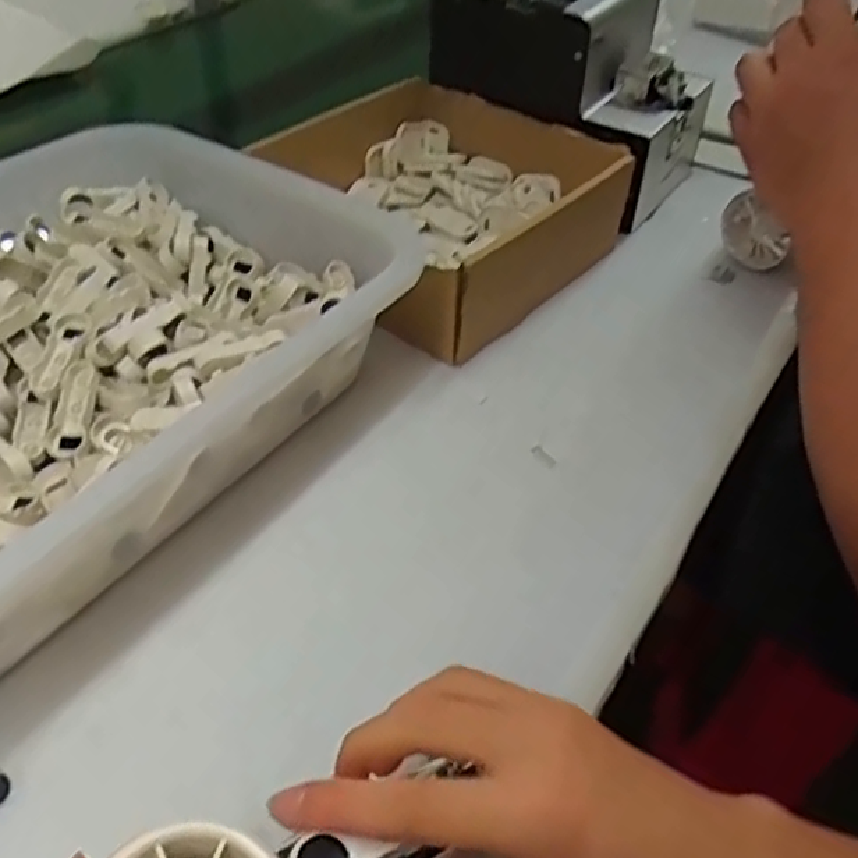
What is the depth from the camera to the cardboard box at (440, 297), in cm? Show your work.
Edge pixels: (341, 105), (512, 328)
True size across the view ≈ 19.4 cm
Size in the image = √((512 - 341)² + (328 - 105)²) = 281 px
Focal length ≈ 830 px
Distance = focal length · true size / size in the image = 830 · 19.4 / 281 = 57.3 cm
